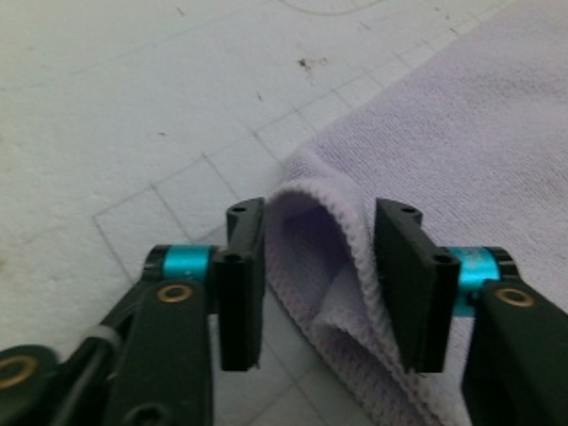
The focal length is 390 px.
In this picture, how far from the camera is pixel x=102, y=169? About 12 cm from the camera.
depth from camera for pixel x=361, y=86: 15 cm.
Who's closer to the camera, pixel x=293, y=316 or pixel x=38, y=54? The closer one is pixel x=293, y=316.
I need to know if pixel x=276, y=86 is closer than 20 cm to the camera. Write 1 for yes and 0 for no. 1
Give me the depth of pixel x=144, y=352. Close to 6 cm.
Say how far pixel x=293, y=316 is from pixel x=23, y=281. About 7 cm apart.
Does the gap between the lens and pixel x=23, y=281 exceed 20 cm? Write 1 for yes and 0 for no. 0
